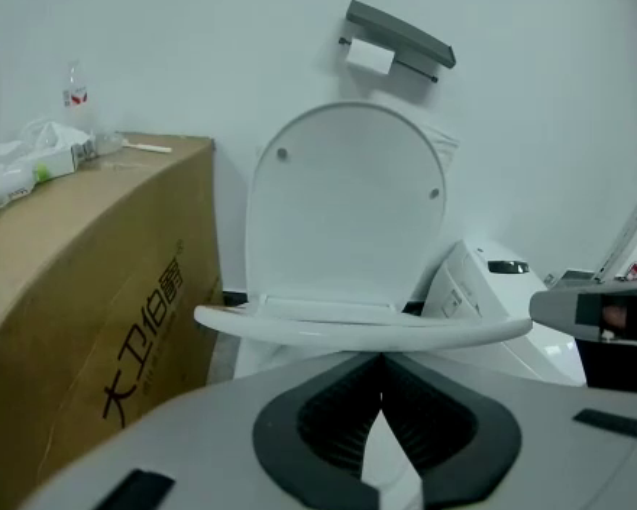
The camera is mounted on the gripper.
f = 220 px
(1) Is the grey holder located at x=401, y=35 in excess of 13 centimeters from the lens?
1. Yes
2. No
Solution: 1
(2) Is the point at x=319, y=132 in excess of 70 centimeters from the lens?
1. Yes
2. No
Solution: 2
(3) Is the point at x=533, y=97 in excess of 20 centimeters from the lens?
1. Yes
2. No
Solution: 1
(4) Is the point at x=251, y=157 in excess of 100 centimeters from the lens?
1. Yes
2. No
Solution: 2
